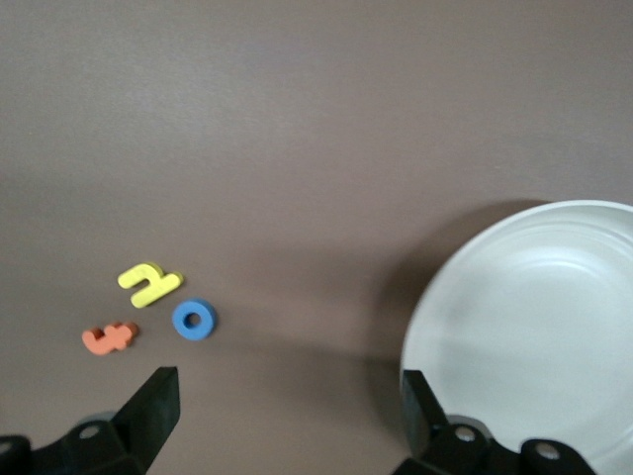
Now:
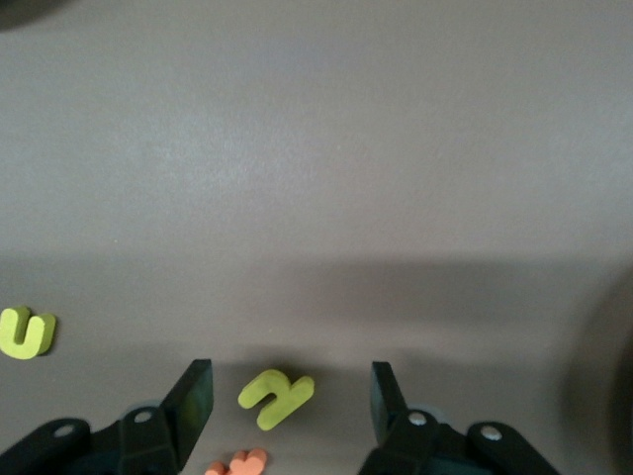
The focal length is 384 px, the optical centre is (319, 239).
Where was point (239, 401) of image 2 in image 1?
[119, 282]
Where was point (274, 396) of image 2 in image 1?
[148, 281]
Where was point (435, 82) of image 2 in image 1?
[318, 54]
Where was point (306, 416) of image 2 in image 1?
[172, 302]
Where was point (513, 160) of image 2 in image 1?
[367, 130]
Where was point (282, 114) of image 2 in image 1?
[190, 53]
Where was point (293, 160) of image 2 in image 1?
[193, 94]
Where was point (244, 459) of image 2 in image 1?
[117, 327]
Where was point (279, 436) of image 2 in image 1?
[149, 314]
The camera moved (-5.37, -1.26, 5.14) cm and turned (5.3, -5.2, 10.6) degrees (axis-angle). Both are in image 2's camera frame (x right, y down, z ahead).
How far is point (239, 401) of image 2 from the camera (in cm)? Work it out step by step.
In image 1: (119, 282)
Lens distortion: small
Without the rotation = (119, 282) rotated by (-5.3, 5.2, -10.6) degrees = (172, 348)
Disparity in x = 172 - 239 = -67 px
Pixels from centre = 172 - 319 = -147 px
Depth = (focal length * move right - pixels from centre * move ahead) / disparity = (384 * (-5.37) - (-147) * 5.14) / (-67) = (-2062.08 - (-755.58)) / (-67) = -1306.5 / (-67) = 19.5 cm
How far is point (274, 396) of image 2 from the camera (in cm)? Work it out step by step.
In image 1: (148, 281)
Lens distortion: small
Without the rotation = (148, 281) rotated by (-5.3, 5.2, -10.6) degrees = (199, 342)
Disparity in x = 199 - 274 = -75 px
Pixels from centre = 199 - 319 = -120 px
Depth = (focal length * move right - pixels from centre * move ahead) / disparity = (384 * (-5.37) - (-120) * 5.14) / (-75) = (-2062.08 - (-616.8)) / (-75) = -1445.28 / (-75) = 19.3 cm
